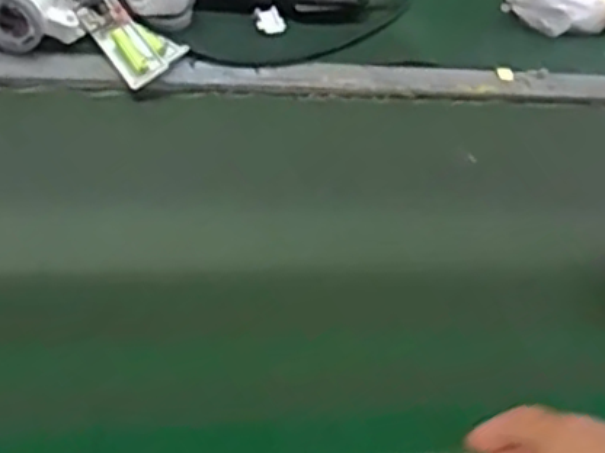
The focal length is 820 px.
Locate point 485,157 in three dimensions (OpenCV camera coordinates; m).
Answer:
(0.175, -0.064, 0.807)

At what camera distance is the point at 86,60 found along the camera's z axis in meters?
0.789

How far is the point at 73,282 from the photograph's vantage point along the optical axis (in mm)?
591

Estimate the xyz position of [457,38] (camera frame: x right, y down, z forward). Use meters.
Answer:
(0.170, -0.205, 0.941)

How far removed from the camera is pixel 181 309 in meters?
0.587

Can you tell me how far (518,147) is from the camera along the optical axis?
82.7 centimetres

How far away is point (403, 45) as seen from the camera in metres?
0.902

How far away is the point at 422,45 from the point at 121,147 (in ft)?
1.168

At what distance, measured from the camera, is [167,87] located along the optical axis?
2.596 feet

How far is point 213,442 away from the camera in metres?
0.564

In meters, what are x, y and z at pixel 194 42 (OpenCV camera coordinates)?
(-0.110, -0.183, 0.848)

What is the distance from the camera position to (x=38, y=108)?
29.26 inches

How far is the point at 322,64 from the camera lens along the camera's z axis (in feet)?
2.791

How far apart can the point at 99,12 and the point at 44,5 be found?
56mm

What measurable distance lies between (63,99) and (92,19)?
92 mm
